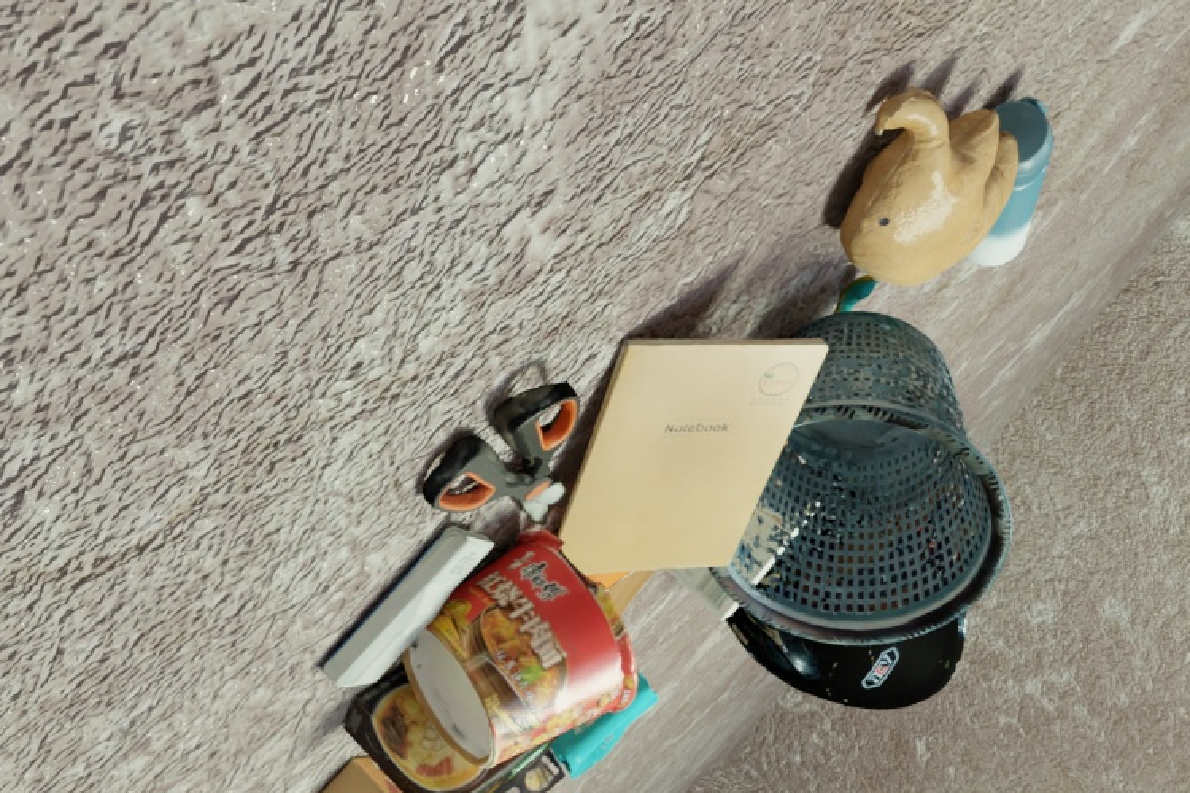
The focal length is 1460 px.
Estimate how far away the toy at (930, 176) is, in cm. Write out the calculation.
Edges: (935, 96), (876, 281)
True size across the view ~ 13.5 cm
Size in pixels = sqrt((935 - 876)**2 + (281 - 96)**2) = 194 px
Distance from the camera = focal length * true size / size in pixels = 1460 * 13.5 / 194 = 101.6 cm
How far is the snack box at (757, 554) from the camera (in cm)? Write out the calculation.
Edges: (779, 511), (700, 597)
True size across the view ~ 11.0 cm
Size in pixels = sqrt((779 - 700)**2 + (597 - 511)**2) = 117 px
Distance from the camera = focal length * true size / size in pixels = 1460 * 11.0 / 117 = 137.3 cm
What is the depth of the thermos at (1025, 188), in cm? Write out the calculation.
Edges: (1027, 97), (999, 267)
True size across the view ~ 14.4 cm
Size in pixels = sqrt((1027 - 999)**2 + (267 - 97)**2) = 172 px
Distance from the camera = focal length * true size / size in pixels = 1460 * 14.4 / 172 = 122.2 cm
